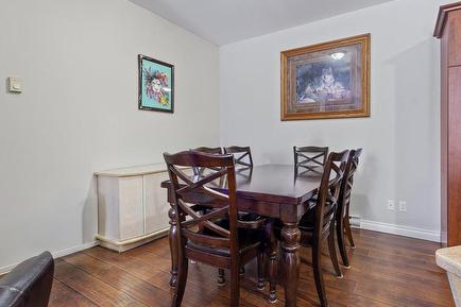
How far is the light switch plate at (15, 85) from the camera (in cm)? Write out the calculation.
Edge pixels: (14, 77), (14, 93)
Actual span ≈ 13.3 cm
Span in pixels = 93 − 77 = 16 px
Focal length ≈ 250 px
Depth = focal length × actual span ÷ span in pixels = 250 × 13.3 ÷ 16 = 207.8 cm
